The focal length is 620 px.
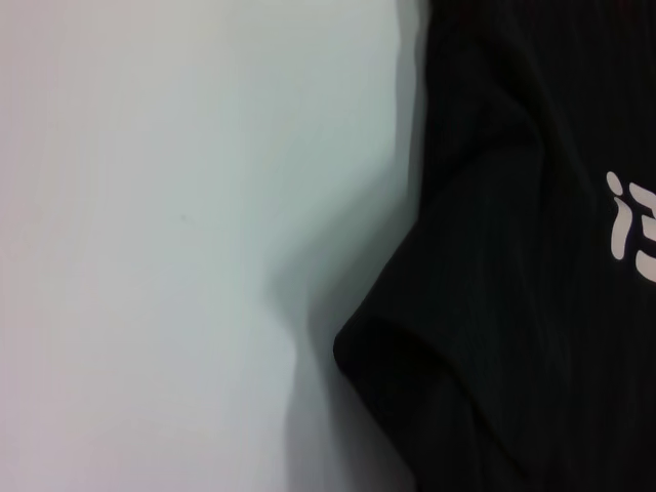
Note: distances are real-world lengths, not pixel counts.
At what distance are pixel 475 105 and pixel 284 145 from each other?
9.5 centimetres

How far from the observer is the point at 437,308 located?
205 millimetres

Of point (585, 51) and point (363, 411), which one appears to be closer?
point (363, 411)

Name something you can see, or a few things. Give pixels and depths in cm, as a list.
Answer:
- shirt (533,309): 24.9 cm

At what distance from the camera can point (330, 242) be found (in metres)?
0.207

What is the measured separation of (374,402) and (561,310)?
11.5cm

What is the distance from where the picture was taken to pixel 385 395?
19.3 centimetres

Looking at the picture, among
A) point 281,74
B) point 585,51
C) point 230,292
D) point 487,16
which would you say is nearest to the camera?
point 230,292

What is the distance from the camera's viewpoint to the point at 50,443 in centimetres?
14.2

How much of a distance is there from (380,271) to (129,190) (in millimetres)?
90

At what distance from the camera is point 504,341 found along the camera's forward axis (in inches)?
9.03

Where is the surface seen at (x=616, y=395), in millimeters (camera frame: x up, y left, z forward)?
(-64, -131, 280)

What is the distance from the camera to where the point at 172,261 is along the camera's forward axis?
171 millimetres

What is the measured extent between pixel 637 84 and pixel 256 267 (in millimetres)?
295

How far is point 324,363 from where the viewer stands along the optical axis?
0.634ft

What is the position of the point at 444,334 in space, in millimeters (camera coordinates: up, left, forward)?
(-27, -40, 202)

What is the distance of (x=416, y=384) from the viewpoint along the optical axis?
7.73 inches
